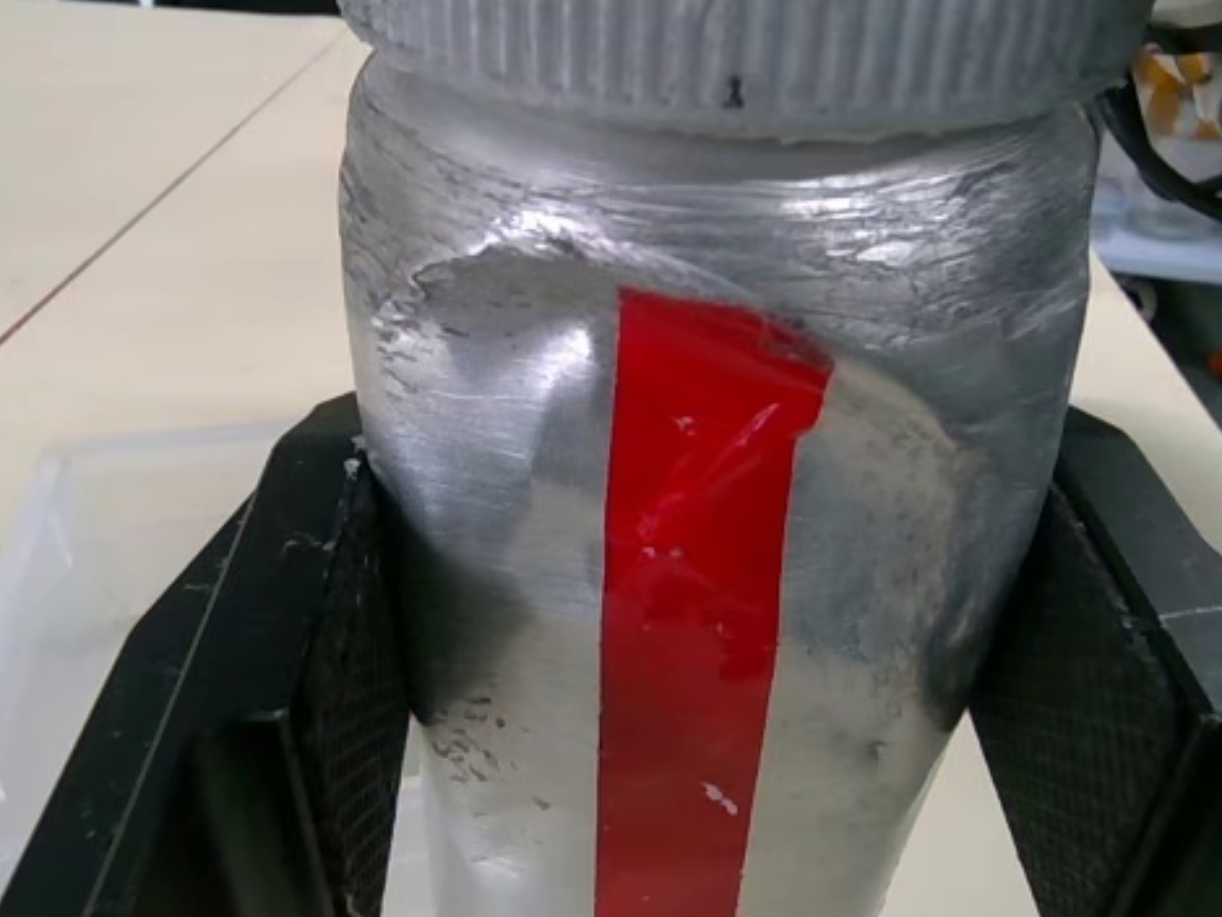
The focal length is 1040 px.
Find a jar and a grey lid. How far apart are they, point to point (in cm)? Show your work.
Jar: pixel (720, 160), depth ≈ 5.5 cm
Grey lid: pixel (629, 3), depth ≈ 5.2 cm
Gap in the image plane ≈ 0.9 cm
Depth gap = 5.5 - 5.2 = 0.3 cm
Total distance = √(gap in the image plane² + depth gap²) = √(0.9² + 0.3²) = 0.9 cm
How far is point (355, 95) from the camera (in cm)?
6.7
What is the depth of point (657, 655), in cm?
6.6
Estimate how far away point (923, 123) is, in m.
0.06
